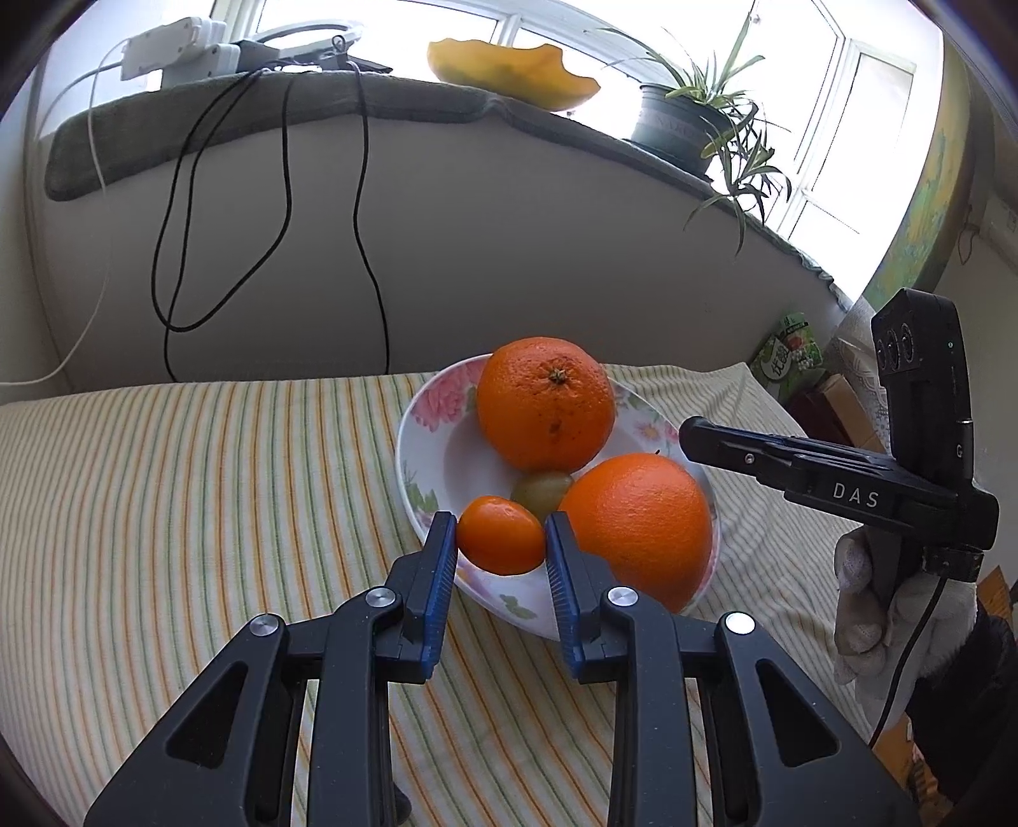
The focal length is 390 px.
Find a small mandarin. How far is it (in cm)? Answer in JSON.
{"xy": [502, 536], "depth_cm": 10.8}
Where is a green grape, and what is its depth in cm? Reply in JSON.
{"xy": [541, 492], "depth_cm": 17.6}
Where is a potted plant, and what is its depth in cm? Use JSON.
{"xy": [690, 125], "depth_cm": 35.3}
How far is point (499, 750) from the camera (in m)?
0.11
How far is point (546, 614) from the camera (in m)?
0.14
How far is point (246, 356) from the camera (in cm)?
33.1
